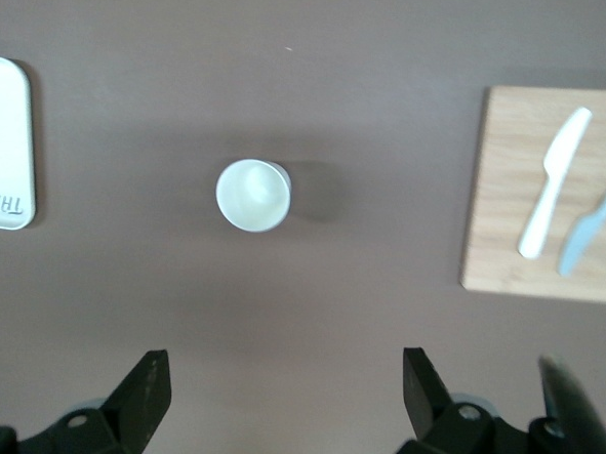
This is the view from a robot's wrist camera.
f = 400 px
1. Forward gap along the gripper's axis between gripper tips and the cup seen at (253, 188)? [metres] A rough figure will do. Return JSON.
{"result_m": 0.32}
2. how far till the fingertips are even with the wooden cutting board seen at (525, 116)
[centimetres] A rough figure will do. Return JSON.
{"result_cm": 28}
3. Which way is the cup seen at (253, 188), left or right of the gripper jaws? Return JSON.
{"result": "left"}
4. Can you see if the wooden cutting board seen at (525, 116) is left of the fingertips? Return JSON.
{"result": false}
